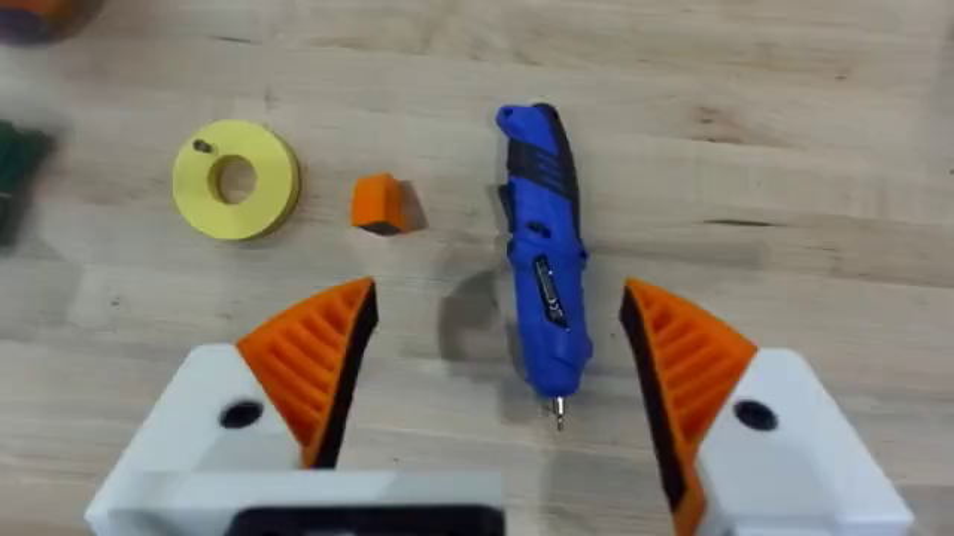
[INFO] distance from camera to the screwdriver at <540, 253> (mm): 371
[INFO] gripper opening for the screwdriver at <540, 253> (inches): 2.1
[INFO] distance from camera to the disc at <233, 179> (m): 0.416
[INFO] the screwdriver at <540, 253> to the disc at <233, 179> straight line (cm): 24.1
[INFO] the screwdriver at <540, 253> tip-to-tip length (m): 0.204
